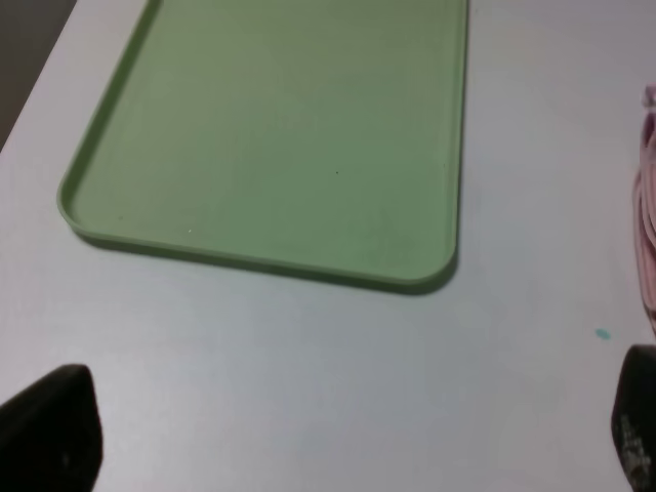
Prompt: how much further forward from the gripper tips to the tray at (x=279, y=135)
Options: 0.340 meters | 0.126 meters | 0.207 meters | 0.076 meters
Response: 0.340 meters

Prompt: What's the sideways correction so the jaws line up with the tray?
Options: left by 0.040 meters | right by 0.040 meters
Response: left by 0.040 meters

